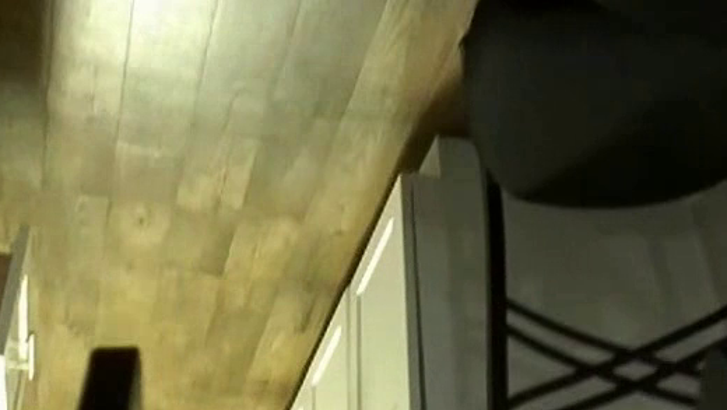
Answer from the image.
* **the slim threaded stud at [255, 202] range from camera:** not in this picture
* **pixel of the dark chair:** [606, 97]
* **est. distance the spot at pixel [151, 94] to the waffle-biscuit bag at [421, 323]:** can't see any waffle-biscuit bag
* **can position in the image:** no can in view
